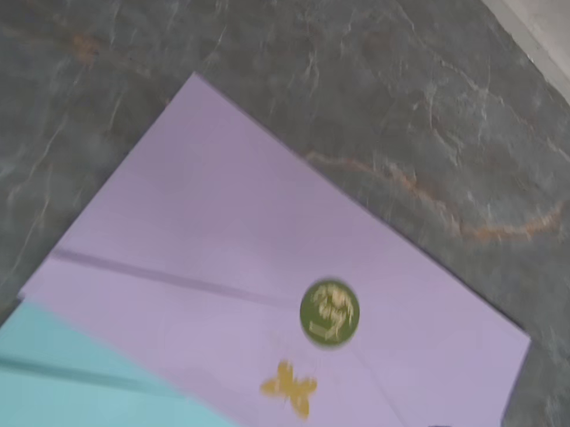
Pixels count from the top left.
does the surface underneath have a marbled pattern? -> yes, it does
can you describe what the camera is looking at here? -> the camera is looking down at a couple of flat, pastel pieces that look like envelopes or cards, lying on a dark grey marbled surface with pale and rusty veins. the bigger one is light purple with a round green emblem and a gold butterfly on it, and part of a turquoise one shows beside it. the picture is a bit blurry, and a pale strip runs across one corner.
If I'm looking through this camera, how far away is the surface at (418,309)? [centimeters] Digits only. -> 19.8
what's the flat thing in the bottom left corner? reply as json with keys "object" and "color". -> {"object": "envelope or card", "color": "turquoise"}
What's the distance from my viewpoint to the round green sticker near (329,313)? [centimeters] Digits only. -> 18.6
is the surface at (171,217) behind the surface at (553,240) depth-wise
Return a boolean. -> false
